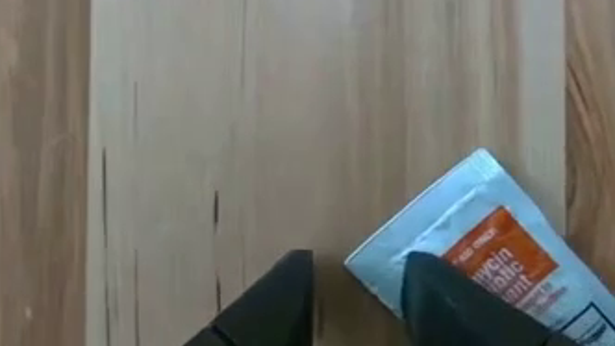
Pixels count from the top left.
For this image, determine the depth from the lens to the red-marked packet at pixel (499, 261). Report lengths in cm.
~10.2 cm
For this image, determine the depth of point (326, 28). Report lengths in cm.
~10.8 cm
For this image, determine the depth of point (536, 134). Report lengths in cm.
~10.8 cm
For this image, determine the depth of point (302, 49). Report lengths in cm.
~10.8 cm
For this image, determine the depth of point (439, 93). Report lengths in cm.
~10.7 cm
